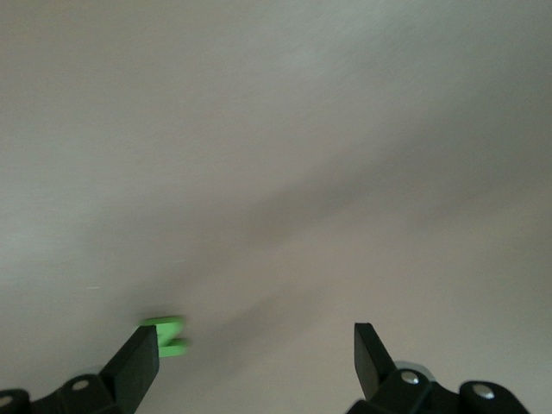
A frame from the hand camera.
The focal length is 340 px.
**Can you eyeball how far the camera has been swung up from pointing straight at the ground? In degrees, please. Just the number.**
13

